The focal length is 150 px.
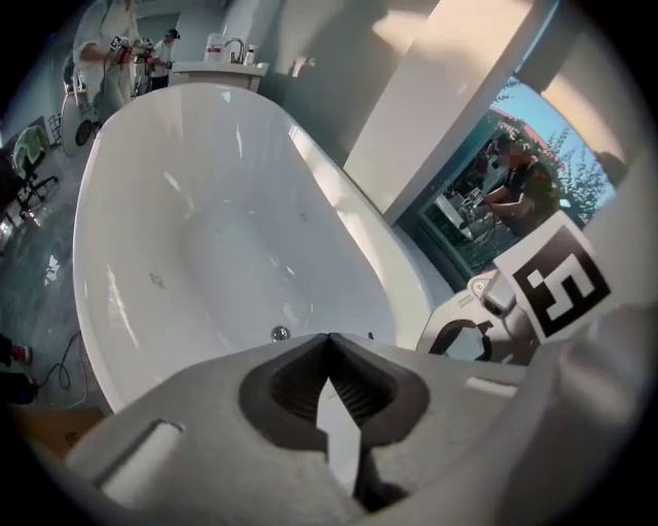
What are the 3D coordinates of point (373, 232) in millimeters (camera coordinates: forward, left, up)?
(416, -123, 80)

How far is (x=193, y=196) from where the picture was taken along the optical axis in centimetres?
56.5

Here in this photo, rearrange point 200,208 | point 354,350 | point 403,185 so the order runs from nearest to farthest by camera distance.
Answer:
point 354,350
point 403,185
point 200,208

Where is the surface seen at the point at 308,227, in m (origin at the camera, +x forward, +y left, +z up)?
(0.574, 0.076, 0.129)

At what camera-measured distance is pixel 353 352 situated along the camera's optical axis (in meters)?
0.080

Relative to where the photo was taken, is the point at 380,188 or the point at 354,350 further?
the point at 380,188

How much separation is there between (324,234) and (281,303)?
31.6 centimetres

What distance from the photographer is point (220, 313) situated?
1.630 ft

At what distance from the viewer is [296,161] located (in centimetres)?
51.7

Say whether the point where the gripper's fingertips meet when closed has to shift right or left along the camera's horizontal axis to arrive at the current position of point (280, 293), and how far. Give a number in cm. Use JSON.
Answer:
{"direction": "left", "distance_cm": 20.4}

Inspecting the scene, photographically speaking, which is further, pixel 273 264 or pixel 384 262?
pixel 273 264

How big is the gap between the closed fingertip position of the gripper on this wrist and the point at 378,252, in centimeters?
34.4

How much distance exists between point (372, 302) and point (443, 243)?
21.32 inches

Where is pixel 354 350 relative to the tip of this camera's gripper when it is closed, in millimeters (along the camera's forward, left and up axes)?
(-29, -6, 2)

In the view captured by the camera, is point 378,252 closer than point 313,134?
Yes

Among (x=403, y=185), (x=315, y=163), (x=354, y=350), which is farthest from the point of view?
(x=315, y=163)

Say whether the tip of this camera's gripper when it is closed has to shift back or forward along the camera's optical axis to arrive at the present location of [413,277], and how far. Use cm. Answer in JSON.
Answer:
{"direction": "forward", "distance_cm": 23.9}

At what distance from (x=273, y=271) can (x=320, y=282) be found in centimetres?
20.8

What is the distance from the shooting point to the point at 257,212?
67.5 cm

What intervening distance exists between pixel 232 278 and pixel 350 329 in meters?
0.494

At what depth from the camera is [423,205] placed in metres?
0.807

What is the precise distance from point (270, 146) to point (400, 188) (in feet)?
1.768

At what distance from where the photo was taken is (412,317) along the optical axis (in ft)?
1.124

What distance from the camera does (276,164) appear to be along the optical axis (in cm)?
56.2

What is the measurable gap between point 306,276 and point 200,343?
47.3 centimetres

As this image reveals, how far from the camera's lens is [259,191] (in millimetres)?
644

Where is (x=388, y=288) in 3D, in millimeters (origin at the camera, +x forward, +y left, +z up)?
(406, -161, -73)
